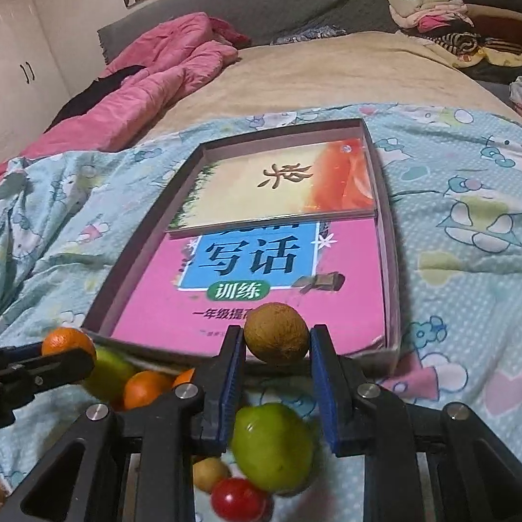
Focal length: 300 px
From this vantage point, how far off is the small brown fruit at column 276, row 332 (centimetres)?
Answer: 10.9 cm
From this vantage point, how far off is the green fruit at column 273, row 447 (centimetres)?
Answer: 12.5 cm
From this vantage point, how far off is the red tomato (centimetres)?
Answer: 11.5 cm
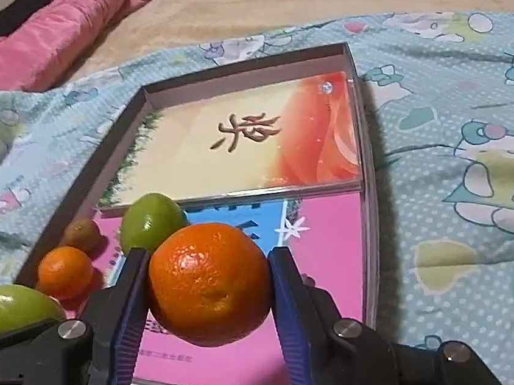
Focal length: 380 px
From this vantage point, how far off is the orange (centimetres)?
Answer: 9.7 cm
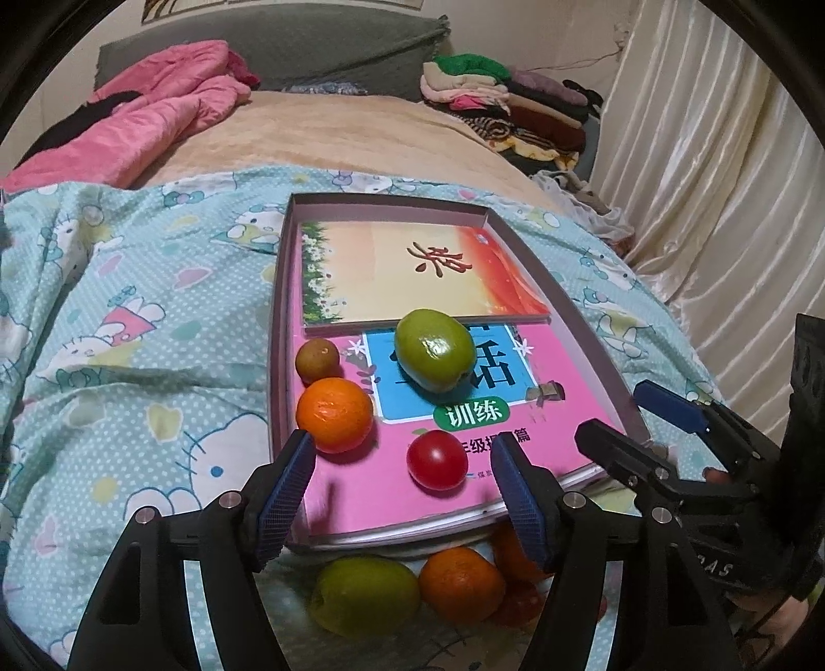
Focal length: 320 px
From this vantage point, how far off is the partly hidden red fruit at column 516, row 604 (centimetres)?
Answer: 11.1 cm
